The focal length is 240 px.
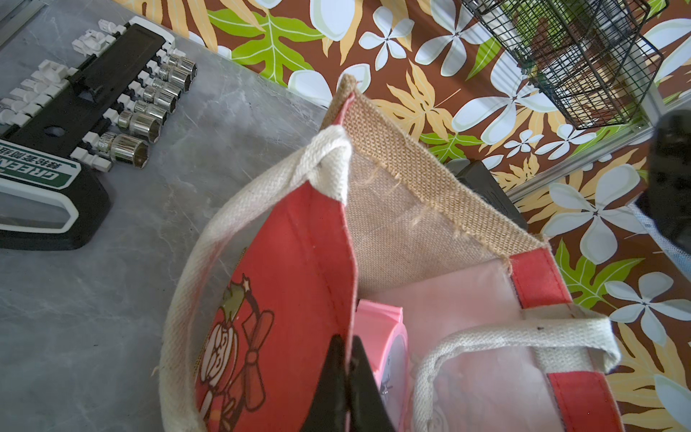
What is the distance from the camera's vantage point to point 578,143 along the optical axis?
704 mm

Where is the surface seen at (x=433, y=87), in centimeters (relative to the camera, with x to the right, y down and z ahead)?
(19.5, -25.9, 53.0)

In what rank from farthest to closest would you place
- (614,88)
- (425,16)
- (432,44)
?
(614,88) > (432,44) > (425,16)

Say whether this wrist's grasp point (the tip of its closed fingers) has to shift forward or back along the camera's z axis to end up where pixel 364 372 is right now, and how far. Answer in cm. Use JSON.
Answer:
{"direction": "back", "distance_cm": 2.2}

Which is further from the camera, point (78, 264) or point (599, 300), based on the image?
point (599, 300)

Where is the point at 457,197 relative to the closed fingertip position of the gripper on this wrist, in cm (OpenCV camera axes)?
(7.7, -6.1, 6.9)

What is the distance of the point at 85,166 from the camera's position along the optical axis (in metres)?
0.236

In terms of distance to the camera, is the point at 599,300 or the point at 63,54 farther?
the point at 599,300

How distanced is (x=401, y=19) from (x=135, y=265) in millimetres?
508

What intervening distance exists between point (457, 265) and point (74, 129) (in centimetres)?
39.1

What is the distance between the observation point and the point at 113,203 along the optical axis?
0.811 ft

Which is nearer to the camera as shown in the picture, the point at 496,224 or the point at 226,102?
the point at 496,224

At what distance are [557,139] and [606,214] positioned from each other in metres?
0.240

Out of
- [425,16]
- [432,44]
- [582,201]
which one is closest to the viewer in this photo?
[425,16]

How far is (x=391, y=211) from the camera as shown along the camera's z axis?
0.603ft

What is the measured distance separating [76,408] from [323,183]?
0.255 m

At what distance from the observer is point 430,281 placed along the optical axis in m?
0.231

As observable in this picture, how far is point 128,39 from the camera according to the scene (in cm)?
31.7

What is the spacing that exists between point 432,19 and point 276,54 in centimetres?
28.6

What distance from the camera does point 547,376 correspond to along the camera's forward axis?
187mm

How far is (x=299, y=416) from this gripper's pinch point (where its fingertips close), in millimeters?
31

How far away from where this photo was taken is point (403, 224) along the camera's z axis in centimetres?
19.2

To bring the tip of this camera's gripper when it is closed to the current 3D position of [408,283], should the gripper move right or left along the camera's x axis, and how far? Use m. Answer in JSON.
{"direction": "right", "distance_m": 0.064}

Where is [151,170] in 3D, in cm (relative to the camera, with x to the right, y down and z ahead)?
(-22.3, -4.7, 28.0)

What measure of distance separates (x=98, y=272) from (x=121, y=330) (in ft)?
0.178

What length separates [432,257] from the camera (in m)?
0.210

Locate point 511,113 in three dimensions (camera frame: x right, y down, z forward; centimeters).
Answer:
(41.6, -23.3, 60.2)
